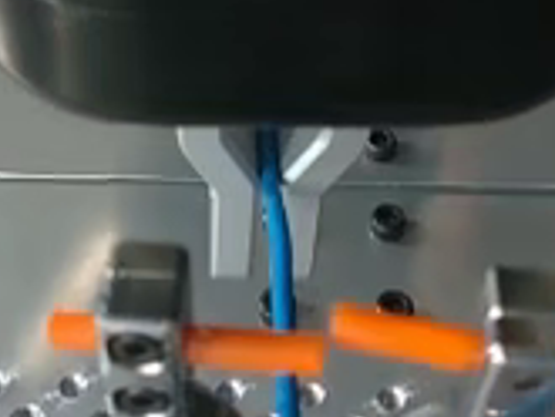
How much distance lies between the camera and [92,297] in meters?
0.272

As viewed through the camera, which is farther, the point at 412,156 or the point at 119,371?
the point at 412,156

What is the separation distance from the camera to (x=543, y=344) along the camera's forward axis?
69 mm

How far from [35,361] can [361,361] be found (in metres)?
0.084

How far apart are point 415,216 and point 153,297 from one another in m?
0.230

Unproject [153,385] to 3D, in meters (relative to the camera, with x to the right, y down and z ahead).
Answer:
(-0.009, 0.013, 0.074)

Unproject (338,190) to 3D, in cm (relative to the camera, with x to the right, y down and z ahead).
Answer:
(1.8, -0.5, 30.1)

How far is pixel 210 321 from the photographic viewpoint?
270 millimetres

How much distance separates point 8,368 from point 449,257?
0.401 feet

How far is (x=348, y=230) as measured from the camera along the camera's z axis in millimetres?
290

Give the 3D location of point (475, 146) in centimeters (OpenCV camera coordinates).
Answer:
(5.9, -1.9, 31.3)

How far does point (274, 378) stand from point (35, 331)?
0.210 feet

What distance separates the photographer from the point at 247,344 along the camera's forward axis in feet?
0.242

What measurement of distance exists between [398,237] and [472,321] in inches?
1.26

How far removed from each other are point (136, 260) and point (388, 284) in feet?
0.692

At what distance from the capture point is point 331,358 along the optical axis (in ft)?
0.863

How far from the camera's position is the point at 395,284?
0.279 metres

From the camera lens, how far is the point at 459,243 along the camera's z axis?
11.35 inches

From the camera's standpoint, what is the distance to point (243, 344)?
0.242ft
